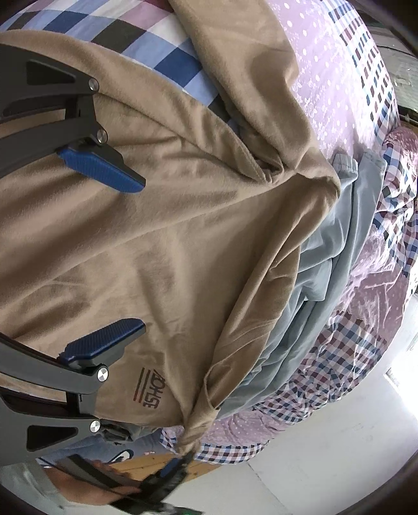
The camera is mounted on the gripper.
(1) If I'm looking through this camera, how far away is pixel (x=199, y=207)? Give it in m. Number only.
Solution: 0.139
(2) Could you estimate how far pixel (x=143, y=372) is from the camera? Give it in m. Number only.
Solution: 0.222
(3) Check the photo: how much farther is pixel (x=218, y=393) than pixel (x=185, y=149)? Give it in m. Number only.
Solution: 0.101
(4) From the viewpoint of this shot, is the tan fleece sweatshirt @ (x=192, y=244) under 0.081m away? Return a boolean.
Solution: false
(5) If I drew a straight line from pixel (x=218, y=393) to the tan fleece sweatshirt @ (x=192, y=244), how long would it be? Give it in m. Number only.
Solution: 0.208
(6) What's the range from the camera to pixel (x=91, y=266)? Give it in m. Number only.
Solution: 0.142
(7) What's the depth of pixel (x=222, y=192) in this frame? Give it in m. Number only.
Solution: 0.140
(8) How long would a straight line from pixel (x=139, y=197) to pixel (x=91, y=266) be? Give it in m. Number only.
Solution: 0.069
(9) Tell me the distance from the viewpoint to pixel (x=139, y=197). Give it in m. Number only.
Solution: 0.120
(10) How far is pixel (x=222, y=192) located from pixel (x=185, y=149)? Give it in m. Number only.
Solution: 0.041
